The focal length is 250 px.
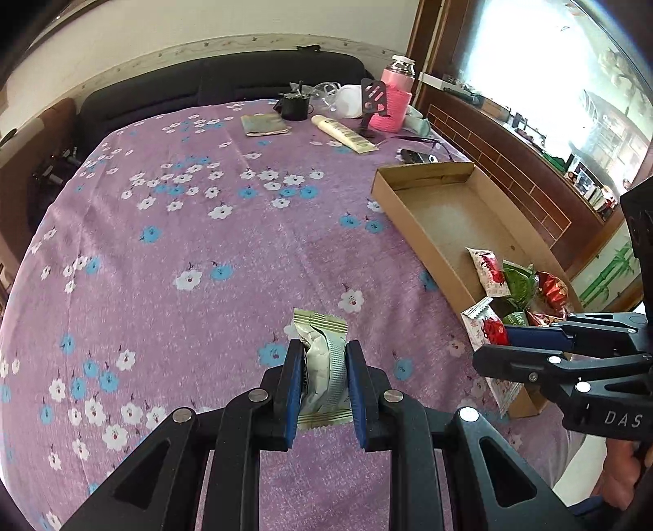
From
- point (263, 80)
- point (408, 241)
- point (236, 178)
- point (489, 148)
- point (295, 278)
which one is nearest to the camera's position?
point (295, 278)

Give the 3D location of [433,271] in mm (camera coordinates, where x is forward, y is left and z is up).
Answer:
(228, -108, 10)

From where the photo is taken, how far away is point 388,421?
0.231 ft

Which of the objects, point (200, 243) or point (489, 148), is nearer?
point (200, 243)

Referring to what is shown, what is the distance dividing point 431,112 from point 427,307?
1387 mm

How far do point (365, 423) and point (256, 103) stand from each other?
67.1cm

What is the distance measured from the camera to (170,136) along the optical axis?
378 millimetres

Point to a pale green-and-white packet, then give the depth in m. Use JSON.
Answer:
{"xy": [322, 359], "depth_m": 0.105}

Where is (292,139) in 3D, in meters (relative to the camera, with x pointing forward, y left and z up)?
(0.387, 0.052, 0.248)

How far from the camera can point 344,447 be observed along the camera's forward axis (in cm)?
14.6

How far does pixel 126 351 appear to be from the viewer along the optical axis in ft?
0.513

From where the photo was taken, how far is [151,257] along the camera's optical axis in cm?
21.3

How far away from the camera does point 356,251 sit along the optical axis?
0.253 m

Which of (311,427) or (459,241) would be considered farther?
(459,241)

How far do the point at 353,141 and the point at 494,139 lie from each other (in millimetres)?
844

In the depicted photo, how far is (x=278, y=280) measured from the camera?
22.0 centimetres

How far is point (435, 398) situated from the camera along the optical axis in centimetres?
17.3

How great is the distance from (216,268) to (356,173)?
0.241 m

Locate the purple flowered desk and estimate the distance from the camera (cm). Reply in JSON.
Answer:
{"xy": [183, 245], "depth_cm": 22.8}
